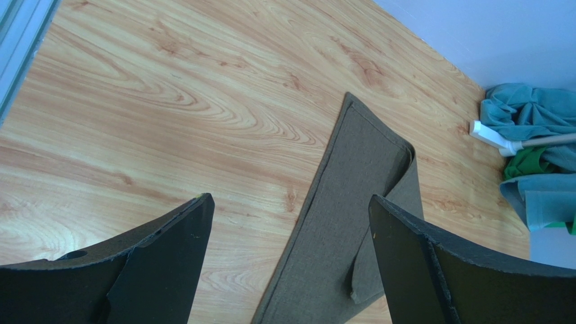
Which lies at a shorter distance from the camera: the surface at <443, 141> or the surface at <352, 39>?
A) the surface at <443, 141>
B) the surface at <352, 39>
=> B
Pick the farther one: the surface at <32, 140> or the surface at <280, 208>.
A) the surface at <32, 140>
B) the surface at <280, 208>
=> B
Determine the distance from the surface at <280, 208> to the surface at <352, 39>.
A) 479 mm
B) 333 mm
=> B
For this image, determine the depth of the surface at <114, 187>.
A) 312 mm
B) 739 mm
C) 481 mm
D) 203 mm
=> A
If you measured straight from the surface at <114, 187> to the surface at <543, 182> with a ruler, what would you get?
A) 1657 mm
B) 3601 mm
C) 763 mm
=> C
